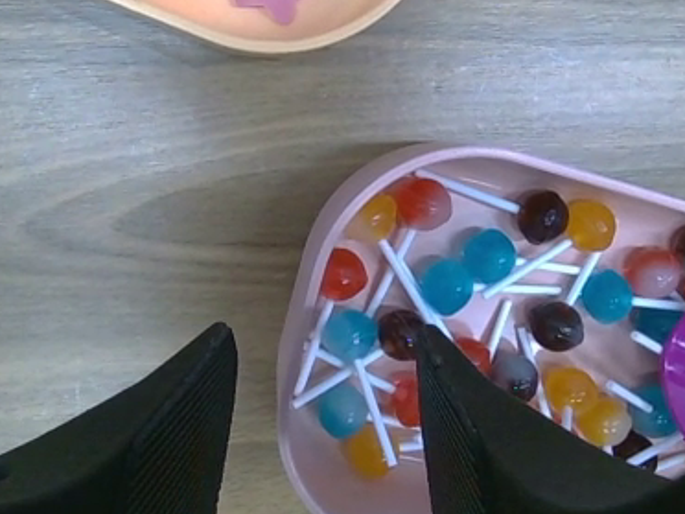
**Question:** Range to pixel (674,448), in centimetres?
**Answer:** Approx. 22.1 centimetres.

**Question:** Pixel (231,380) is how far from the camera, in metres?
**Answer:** Approx. 0.133 metres.

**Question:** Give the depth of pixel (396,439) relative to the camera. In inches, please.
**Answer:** Approx. 8.3 inches.

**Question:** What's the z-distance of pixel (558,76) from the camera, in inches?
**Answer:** Approx. 7.9 inches.

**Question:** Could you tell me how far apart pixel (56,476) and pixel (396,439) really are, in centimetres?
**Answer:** Approx. 14.7 centimetres.

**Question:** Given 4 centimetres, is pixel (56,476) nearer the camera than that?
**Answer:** No.

